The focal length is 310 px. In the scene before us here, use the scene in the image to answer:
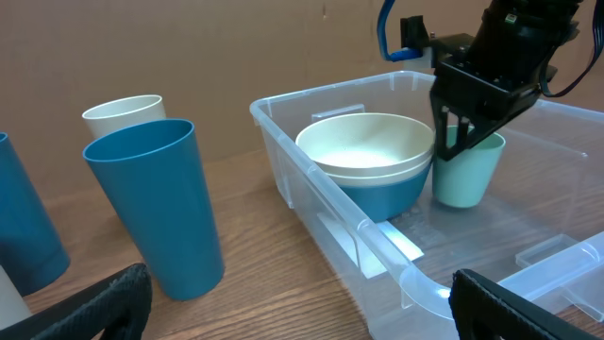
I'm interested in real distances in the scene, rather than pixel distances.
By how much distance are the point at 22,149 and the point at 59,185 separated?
0.255 ft

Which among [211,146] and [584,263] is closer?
[584,263]

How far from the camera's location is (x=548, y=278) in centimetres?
14.6

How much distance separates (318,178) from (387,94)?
1.069 feet

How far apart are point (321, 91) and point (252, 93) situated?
6.66 inches

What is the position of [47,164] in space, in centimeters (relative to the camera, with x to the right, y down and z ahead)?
(-43.1, -1.1, 51.0)

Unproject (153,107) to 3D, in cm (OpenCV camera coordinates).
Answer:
(-17.7, -7.6, 36.0)

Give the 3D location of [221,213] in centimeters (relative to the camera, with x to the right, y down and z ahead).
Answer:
(-11.9, 6.2, 44.5)

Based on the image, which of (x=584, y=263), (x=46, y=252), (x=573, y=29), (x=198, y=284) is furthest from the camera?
(x=46, y=252)

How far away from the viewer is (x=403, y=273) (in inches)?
5.92

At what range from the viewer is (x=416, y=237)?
35.1cm

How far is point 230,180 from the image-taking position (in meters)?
0.529

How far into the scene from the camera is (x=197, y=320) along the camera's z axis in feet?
0.952

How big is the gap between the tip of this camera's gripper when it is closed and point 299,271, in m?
0.248

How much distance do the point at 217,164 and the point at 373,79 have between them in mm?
322

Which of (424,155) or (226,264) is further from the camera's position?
(226,264)

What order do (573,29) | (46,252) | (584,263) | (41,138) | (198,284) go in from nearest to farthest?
1. (584,263)
2. (573,29)
3. (198,284)
4. (46,252)
5. (41,138)

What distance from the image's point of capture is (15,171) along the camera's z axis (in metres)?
0.313

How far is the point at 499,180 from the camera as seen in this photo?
38.9cm

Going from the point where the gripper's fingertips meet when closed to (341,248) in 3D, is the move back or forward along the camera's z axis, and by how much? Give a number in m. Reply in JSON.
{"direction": "forward", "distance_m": 0.179}

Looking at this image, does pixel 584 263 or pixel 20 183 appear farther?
pixel 20 183

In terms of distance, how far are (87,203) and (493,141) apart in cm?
60.7

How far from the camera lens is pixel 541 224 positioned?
34.5 centimetres

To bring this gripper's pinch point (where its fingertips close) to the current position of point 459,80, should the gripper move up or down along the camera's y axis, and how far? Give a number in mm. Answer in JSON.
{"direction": "up", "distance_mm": 115}

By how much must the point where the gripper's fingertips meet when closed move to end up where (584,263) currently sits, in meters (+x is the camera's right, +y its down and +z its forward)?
(0.141, 0.012, 0.055)

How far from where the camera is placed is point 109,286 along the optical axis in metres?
0.076

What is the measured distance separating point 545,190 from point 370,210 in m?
0.195
